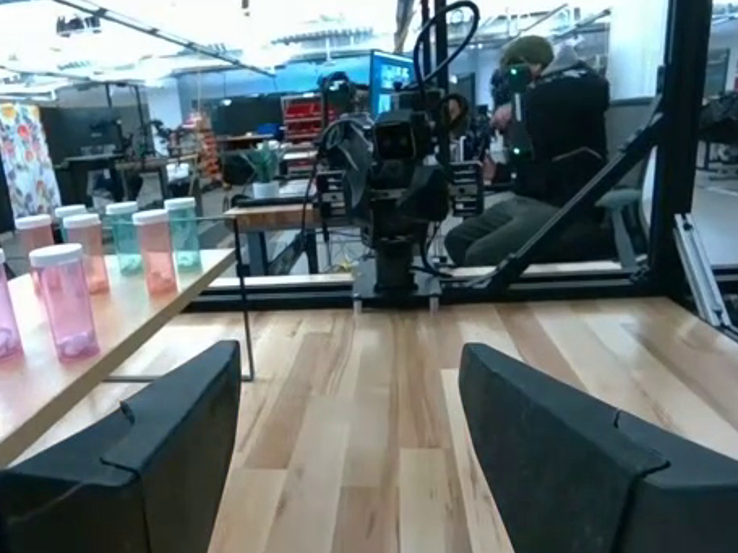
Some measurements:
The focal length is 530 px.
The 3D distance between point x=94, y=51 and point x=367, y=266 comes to 471.5 cm.
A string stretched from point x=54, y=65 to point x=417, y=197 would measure 515.0 cm.
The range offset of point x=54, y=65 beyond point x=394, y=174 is 385.1 cm.
